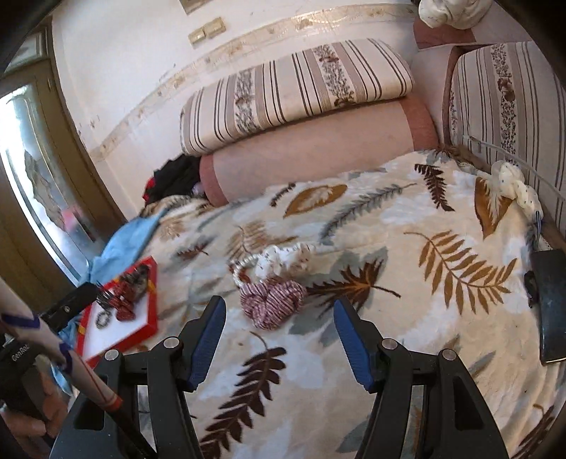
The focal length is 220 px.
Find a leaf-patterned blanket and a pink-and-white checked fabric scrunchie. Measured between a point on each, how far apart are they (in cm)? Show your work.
Leaf-patterned blanket: pixel (406, 282), depth ≈ 23.9 cm
Pink-and-white checked fabric scrunchie: pixel (272, 307), depth ≈ 25.9 cm
Difference across the image ≈ 17.3 cm
Depth difference = 25.9 - 23.9 = 2.0 cm
Total distance = √(difference across the image² + depth difference²) = √(17.3² + 2.0²) = 17.4 cm
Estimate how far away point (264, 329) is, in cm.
27.1
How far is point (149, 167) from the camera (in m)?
1.032
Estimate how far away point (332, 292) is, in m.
0.282
